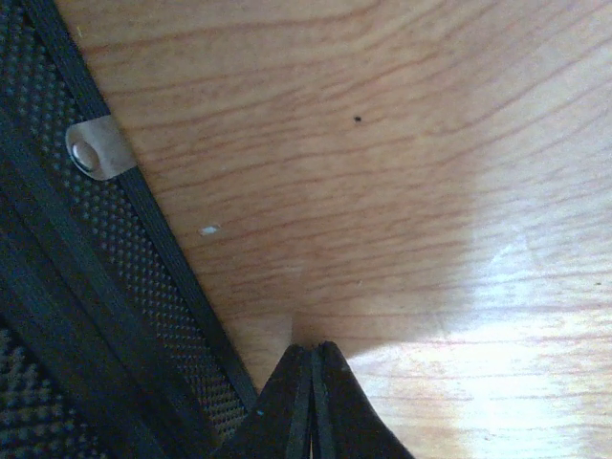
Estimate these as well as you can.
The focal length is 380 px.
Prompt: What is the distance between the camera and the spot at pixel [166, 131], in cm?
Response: Roughly 7.7 centimetres.

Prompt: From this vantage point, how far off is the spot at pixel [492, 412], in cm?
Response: Roughly 9.8 centimetres.

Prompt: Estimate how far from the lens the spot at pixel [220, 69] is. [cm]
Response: Roughly 7.0 centimetres.

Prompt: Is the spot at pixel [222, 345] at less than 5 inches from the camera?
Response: Yes.

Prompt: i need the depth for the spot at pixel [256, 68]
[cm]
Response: Roughly 6.9 centimetres.

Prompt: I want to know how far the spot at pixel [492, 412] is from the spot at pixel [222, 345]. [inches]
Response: Roughly 2.9 inches.

